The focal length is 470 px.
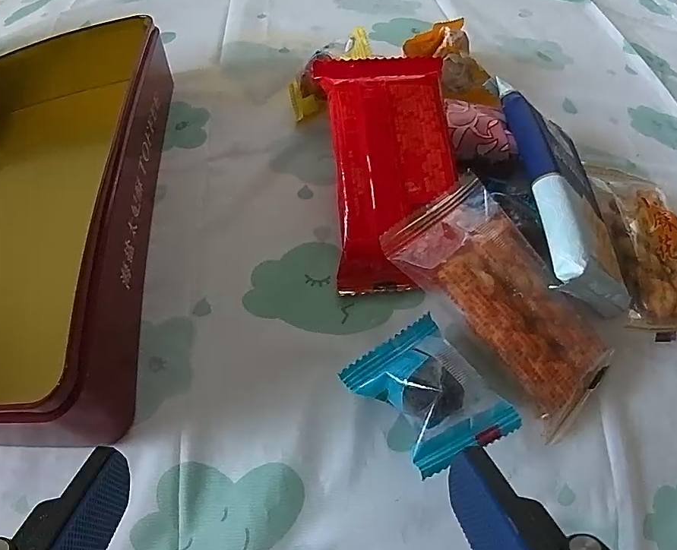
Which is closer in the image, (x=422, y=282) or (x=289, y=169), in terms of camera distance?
(x=422, y=282)

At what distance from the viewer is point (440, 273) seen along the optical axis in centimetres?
17.1

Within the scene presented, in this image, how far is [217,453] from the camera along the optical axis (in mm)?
156

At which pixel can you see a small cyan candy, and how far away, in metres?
(425,391), 0.144 metres

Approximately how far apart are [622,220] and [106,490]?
0.779 feet

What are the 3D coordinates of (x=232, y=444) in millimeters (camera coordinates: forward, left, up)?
(158, 38, -61)

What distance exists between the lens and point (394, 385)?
0.15 metres

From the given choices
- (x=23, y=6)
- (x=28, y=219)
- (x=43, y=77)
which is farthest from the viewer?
(x=23, y=6)

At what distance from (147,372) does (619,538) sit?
0.20 metres

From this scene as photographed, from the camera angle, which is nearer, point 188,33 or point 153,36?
point 153,36

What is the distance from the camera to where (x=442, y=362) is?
0.496ft

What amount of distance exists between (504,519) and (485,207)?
0.13 meters

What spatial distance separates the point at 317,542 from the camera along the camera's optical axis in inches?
5.53

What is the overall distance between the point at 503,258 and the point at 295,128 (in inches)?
5.21

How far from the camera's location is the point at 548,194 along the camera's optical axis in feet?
0.58

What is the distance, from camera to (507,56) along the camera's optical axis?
0.29 meters

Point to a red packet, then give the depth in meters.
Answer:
(387, 175), 0.193 meters

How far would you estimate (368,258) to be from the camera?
0.19 meters

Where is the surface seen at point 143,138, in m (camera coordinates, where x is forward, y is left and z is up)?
(0.203, 0.090, 0.067)
